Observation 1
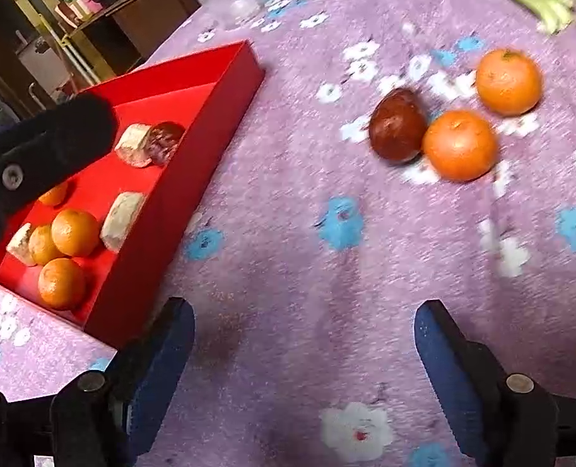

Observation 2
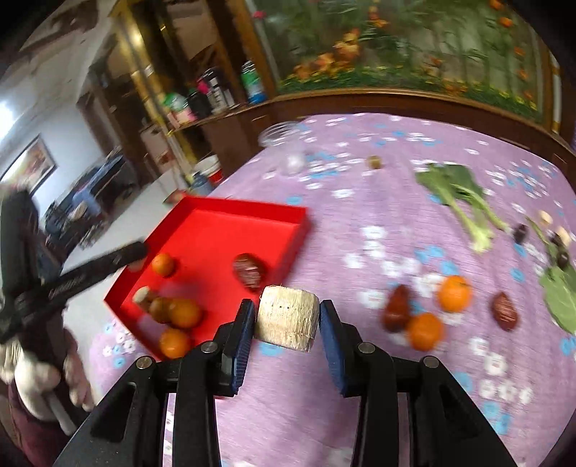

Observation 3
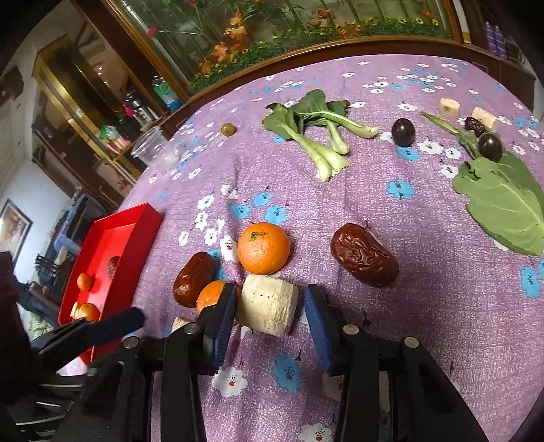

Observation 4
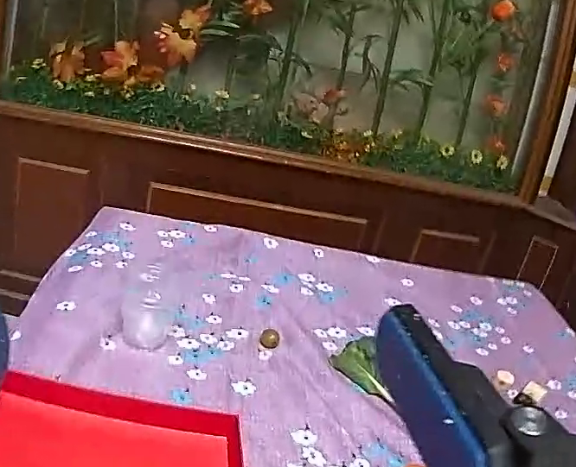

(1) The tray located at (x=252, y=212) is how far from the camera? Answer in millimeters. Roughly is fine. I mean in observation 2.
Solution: It's about 318 millimeters away.
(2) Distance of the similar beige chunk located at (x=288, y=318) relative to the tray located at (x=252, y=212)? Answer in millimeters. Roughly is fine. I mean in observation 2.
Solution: Straight line: 233 millimeters.
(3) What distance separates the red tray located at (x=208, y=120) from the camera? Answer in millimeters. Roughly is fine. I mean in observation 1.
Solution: Somewhere near 240 millimeters.
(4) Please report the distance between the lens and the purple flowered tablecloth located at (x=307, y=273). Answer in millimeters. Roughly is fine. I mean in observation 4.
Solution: 888 millimeters, roughly.
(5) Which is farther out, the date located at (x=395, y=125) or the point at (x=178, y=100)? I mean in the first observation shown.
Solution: I think the point at (x=178, y=100).
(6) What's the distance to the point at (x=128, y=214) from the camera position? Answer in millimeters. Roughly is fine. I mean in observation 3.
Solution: Close to 282 millimeters.
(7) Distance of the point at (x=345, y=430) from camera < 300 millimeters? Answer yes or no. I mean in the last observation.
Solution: no
